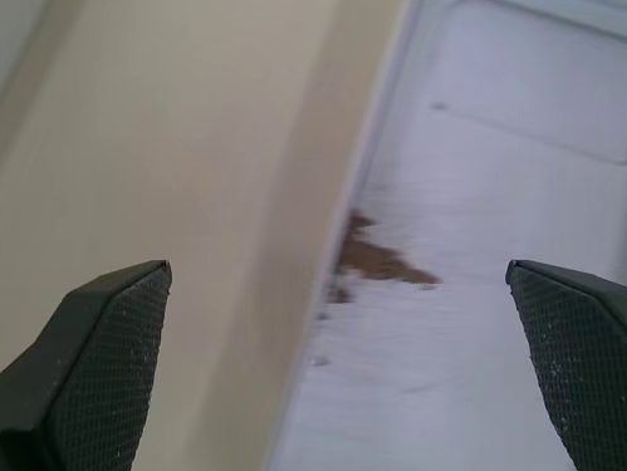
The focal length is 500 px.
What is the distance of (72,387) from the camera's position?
60 mm

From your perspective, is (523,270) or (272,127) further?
(272,127)

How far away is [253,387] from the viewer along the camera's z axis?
0.146 m

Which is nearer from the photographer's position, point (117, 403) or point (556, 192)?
point (117, 403)

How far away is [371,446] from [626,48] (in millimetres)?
160

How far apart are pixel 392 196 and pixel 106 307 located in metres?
0.108

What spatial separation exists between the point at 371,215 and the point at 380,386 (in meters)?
0.052

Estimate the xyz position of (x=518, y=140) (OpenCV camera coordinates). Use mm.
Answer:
(68, -32, 168)

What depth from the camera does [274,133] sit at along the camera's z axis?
6.50 inches

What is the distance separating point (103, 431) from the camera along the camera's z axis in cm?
6.7

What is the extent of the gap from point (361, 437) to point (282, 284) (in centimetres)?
5.0

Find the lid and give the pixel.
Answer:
(504, 255)

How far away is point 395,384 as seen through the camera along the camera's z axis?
14.7cm

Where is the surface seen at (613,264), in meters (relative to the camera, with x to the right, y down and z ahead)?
(0.096, 0.009, 0.161)

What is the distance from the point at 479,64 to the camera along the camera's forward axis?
173mm

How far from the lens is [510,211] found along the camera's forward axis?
162mm

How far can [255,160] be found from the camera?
163mm
